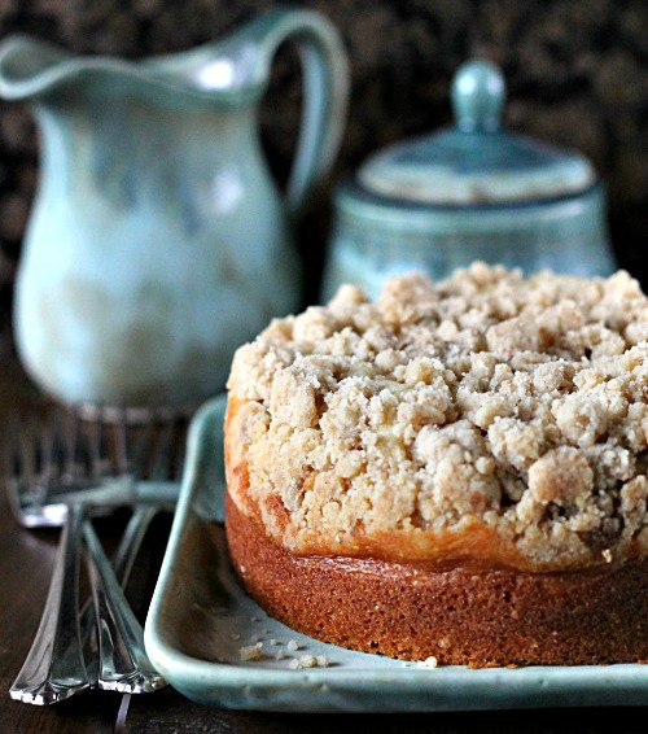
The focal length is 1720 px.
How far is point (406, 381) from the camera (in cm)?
51.0
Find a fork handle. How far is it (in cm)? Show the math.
Location: (58, 629)
Opposite edges: (46, 702), (79, 505)
Apparent size = √((79 − 46)² + (702 − 505)²) = 200 px
Actual size ≈ 6.0 cm
Distance from the camera = focal length × actual size / apparent size = 1720 × 6.0 / 200 = 51.6 cm
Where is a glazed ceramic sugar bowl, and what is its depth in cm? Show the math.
Location: (468, 201)
Opposite edges: (336, 217), (600, 183)
Apparent size = √((600 − 336)² + (217 − 183)²) = 266 px
Actual size ≈ 10.5 cm
Distance from the camera = focal length × actual size / apparent size = 1720 × 10.5 / 266 = 67.9 cm
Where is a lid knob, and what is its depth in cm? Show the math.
Location: (478, 96)
Opposite edges: (476, 130), (480, 61)
Apparent size = √((480 − 476)² + (130 − 61)²) = 69 px
Actual size ≈ 2.8 cm
Distance from the camera = focal length × actual size / apparent size = 1720 × 2.8 / 69 = 69.8 cm
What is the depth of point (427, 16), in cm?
74.4
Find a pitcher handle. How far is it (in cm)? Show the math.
Location: (316, 92)
Opposite edges: (298, 212), (303, 12)
Apparent size = √((303 − 298)² + (212 − 12)²) = 200 px
Actual size ≈ 8.3 cm
Distance from the camera = focal length × actual size / apparent size = 1720 × 8.3 / 200 = 71.4 cm
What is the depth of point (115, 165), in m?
0.665
